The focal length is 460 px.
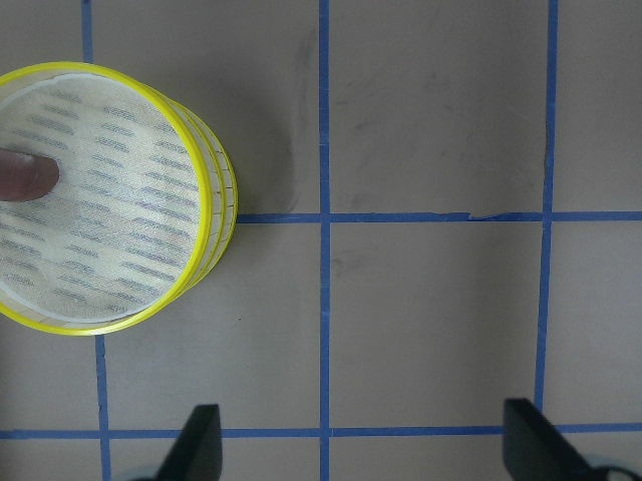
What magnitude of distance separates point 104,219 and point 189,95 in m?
0.158

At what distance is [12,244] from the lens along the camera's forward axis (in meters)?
0.397

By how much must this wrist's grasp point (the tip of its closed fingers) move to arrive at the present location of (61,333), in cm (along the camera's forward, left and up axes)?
(20.6, 22.1, -1.6)

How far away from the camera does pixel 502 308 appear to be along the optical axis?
1.647 feet

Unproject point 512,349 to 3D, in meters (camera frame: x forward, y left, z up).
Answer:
(0.507, -0.202, -0.122)

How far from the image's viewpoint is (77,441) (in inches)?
20.16

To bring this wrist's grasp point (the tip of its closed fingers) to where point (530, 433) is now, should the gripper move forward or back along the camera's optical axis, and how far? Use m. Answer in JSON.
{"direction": "back", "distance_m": 0.033}

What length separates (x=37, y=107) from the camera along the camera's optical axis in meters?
0.382

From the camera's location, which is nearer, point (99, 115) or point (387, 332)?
point (99, 115)

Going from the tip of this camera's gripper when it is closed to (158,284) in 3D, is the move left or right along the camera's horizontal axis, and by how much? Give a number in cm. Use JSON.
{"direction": "left", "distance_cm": 15.7}

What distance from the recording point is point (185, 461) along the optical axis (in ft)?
0.366

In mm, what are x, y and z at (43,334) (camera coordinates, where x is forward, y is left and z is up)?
(499, 306, -105)

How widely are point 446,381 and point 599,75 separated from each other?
36.0 centimetres

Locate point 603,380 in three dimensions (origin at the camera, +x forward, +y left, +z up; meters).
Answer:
(0.512, -0.306, -0.159)

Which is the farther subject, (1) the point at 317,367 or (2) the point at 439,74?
(1) the point at 317,367

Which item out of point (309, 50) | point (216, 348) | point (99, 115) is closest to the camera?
point (99, 115)

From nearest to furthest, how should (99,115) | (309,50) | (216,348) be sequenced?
(99,115), (309,50), (216,348)

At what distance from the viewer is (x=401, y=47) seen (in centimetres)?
47.2

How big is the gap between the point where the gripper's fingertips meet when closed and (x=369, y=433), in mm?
390

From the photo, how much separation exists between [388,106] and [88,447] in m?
0.495

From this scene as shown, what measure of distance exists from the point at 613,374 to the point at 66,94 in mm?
611

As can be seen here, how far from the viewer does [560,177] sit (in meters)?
0.488

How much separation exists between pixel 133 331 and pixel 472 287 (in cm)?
36.9

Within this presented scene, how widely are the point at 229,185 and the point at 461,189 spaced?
0.787ft

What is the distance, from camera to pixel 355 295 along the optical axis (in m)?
0.499

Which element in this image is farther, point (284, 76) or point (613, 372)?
point (613, 372)

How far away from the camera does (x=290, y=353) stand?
1.654 feet
